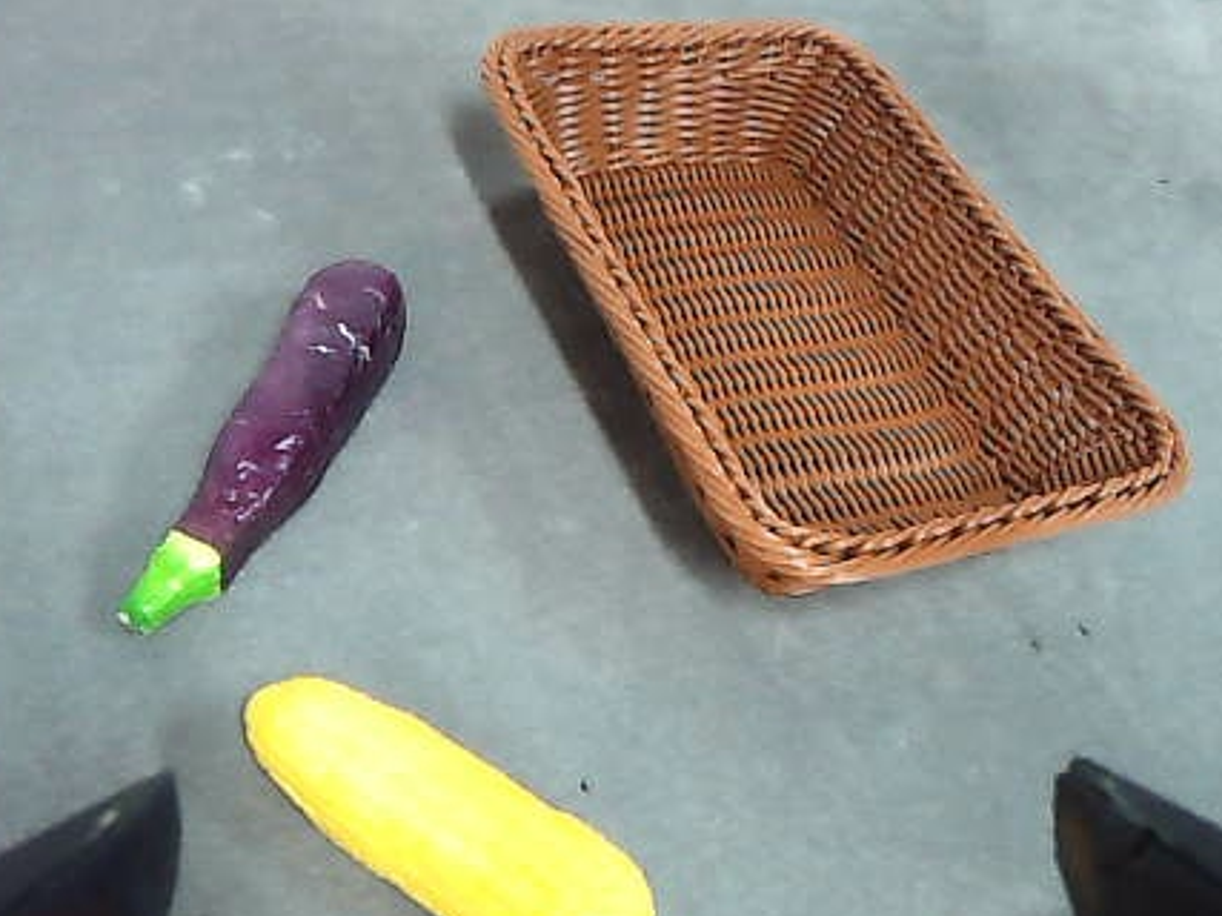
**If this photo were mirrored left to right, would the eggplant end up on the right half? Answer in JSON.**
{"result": "yes"}

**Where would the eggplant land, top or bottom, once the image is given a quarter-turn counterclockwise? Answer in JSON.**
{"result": "bottom"}

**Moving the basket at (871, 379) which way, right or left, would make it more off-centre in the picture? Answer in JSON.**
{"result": "right"}

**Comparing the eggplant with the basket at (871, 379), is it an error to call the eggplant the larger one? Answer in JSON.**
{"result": "yes"}

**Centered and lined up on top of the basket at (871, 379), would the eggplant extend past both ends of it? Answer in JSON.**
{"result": "no"}

